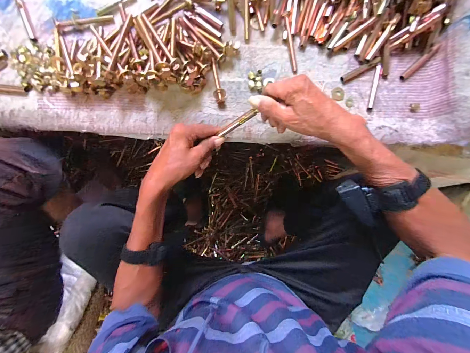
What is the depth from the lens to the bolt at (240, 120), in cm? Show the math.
Edge pixels: (218, 136), (257, 109)
Physical size across the view: about 7.6 cm
Size in the image = sqrt((257 - 218)^2 + (136 - 109)^2) = 47 px
Focal length: about 210 px
Depth = focal length * physical size / size in the image = 210 * 7.6 / 47 = 34.0 cm
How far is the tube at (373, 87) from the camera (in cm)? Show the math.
Edge pixels: (379, 63), (369, 111)
Physical size across the view: about 9.5 cm
Size in the image = sqrt((379 - 369)^2 + (111 - 63)^2) = 49 px
Depth = focal length * physical size / size in the image = 210 * 9.5 / 49 = 40.7 cm
